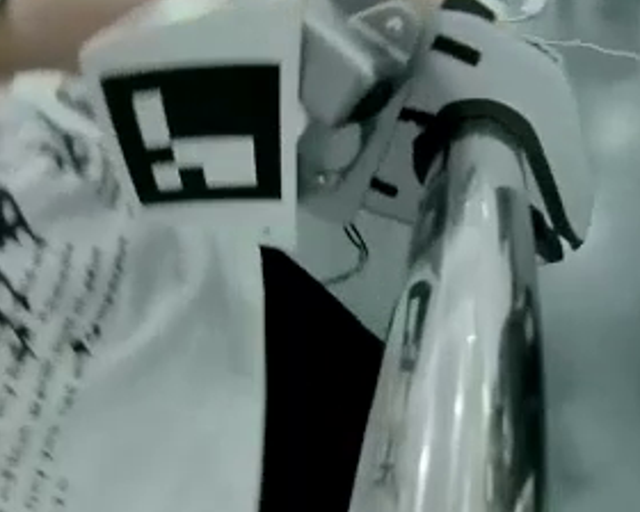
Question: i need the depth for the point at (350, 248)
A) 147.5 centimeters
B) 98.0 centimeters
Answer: A)

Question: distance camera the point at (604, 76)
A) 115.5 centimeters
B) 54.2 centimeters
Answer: A)

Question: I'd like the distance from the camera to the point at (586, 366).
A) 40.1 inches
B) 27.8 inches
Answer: B)

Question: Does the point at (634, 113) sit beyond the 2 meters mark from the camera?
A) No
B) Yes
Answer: A)

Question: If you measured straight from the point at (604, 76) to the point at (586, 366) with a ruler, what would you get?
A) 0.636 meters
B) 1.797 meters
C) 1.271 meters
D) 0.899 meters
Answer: C)

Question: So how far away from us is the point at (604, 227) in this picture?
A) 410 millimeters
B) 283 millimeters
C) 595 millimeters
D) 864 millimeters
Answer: D)

